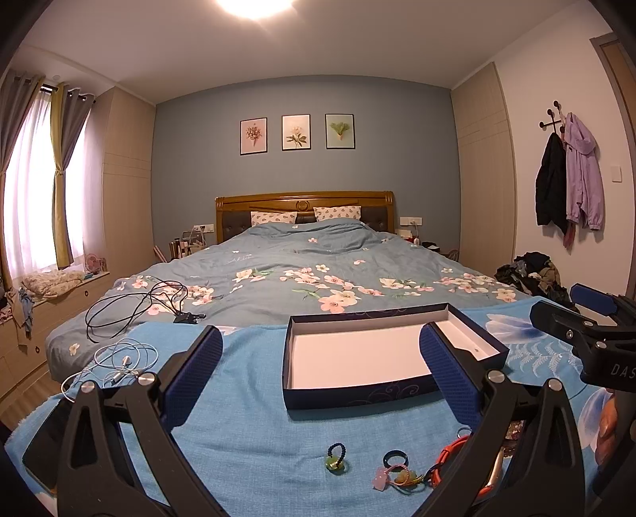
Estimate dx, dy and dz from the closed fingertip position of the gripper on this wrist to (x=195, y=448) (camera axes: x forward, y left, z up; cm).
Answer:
(2.4, 11.8, -14.7)

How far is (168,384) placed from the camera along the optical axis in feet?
0.206

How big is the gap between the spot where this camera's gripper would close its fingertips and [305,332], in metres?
0.287

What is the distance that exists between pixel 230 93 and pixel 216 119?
0.355 metres

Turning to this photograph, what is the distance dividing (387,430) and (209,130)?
288.5cm

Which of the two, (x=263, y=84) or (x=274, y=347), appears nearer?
(x=274, y=347)

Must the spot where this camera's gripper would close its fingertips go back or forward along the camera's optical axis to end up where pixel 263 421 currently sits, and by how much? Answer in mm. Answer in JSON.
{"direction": "forward", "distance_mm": 78}

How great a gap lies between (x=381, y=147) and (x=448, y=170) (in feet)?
2.686

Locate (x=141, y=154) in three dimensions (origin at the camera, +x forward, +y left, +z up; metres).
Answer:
(2.055, 2.047, 1.168)

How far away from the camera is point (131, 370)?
244 mm

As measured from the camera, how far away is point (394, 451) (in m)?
0.163

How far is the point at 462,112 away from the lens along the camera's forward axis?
2040 mm

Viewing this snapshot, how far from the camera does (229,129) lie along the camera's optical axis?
2.251 metres

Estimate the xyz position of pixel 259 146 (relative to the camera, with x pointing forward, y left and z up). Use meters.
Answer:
(2.299, 0.630, 1.145)

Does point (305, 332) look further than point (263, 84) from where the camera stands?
No

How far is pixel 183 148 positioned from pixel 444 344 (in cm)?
299.2

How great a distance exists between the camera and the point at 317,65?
1.940m

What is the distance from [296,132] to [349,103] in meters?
0.663

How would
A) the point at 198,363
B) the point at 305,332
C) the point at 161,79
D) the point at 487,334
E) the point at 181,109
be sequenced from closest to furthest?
the point at 198,363
the point at 487,334
the point at 305,332
the point at 161,79
the point at 181,109

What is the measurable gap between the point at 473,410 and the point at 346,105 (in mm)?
2733

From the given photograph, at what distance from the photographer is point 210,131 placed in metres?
2.243

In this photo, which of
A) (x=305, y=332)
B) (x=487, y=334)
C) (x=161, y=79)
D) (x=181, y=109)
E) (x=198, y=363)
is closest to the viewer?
(x=198, y=363)

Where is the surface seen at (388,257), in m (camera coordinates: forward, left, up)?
(1.362, -0.389, -0.005)

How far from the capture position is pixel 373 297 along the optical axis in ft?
2.400

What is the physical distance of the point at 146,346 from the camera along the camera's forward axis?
1.035 ft

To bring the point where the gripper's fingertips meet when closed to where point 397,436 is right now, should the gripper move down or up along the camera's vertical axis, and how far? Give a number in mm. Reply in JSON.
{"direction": "down", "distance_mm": 140}

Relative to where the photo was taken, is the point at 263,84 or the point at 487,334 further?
the point at 263,84
